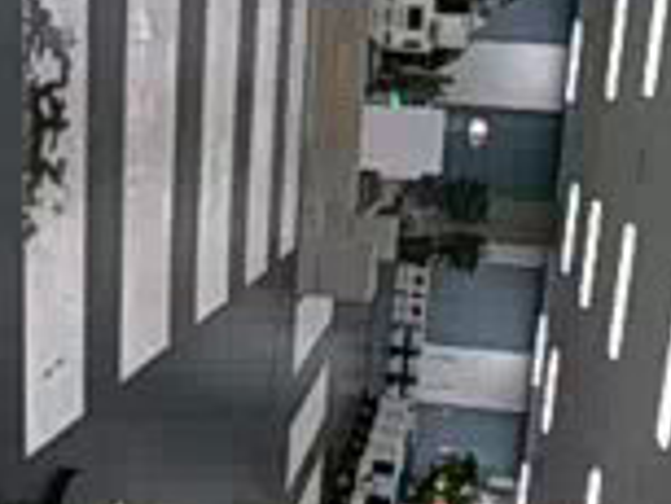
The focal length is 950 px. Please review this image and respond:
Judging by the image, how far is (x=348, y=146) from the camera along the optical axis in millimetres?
7562

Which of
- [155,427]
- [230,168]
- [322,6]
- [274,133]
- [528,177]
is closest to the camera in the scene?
[155,427]

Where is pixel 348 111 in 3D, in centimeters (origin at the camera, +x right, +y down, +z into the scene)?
(9.7, -107.5, 748.2)

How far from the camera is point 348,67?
24.253 feet

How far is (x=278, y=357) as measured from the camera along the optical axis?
636.1cm

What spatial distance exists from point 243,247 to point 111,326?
6.064 ft

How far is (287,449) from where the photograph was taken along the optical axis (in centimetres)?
712.7

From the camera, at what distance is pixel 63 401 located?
2856 millimetres

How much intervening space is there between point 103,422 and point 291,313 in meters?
3.591

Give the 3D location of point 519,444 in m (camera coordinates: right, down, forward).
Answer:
(2.725, 2.881, 14.003)

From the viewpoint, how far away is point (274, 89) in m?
5.507

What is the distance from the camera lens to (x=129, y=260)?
3.315 metres

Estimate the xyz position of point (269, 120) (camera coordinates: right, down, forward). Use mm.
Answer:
(-371, -728, 5396)

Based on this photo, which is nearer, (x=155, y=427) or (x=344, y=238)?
(x=155, y=427)

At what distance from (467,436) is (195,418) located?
1026.5 cm

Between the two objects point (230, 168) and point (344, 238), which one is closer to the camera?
point (230, 168)

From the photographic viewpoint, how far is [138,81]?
328.3cm

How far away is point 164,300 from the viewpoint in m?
3.767

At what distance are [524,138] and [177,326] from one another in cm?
1048.8

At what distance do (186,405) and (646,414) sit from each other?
13.821 feet

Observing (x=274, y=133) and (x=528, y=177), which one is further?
(x=528, y=177)

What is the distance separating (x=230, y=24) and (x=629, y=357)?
502.0cm

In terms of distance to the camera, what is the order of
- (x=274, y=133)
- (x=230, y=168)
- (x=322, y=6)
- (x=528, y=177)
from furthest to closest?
(x=528, y=177) > (x=322, y=6) > (x=274, y=133) > (x=230, y=168)
